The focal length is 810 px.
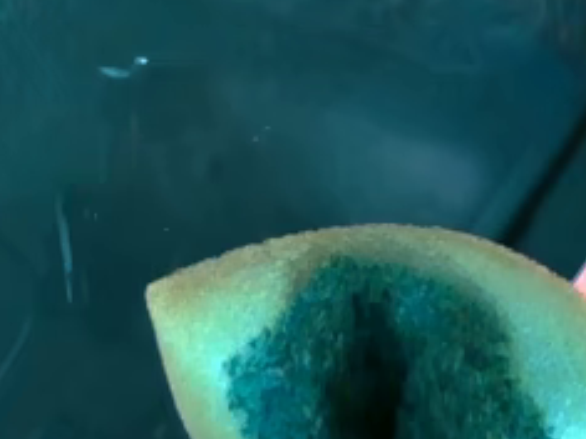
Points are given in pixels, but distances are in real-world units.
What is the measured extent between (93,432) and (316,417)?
0.17m

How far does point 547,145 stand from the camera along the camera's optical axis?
0.24 metres

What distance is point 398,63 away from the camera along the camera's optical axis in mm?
232

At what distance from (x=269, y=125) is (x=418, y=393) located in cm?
16.2

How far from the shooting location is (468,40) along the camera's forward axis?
23.4cm

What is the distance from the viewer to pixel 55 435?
233 millimetres

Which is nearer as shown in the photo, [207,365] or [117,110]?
[207,365]

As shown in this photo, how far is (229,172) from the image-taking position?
23.0cm

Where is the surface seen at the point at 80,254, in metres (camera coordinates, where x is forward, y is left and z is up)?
(0.227, 0.057, -0.010)

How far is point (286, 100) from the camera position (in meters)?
0.23

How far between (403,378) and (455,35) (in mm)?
176

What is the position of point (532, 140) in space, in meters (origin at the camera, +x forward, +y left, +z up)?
(0.242, -0.074, 0.024)

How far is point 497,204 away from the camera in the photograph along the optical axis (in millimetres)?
243

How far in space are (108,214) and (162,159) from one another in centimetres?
2.1

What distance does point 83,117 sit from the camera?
22.2cm

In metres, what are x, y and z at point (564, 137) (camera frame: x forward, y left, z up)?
(0.243, -0.084, 0.025)

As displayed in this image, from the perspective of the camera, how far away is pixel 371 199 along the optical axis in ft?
0.78

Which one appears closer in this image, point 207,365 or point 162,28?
point 207,365

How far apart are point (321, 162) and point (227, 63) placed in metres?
0.04
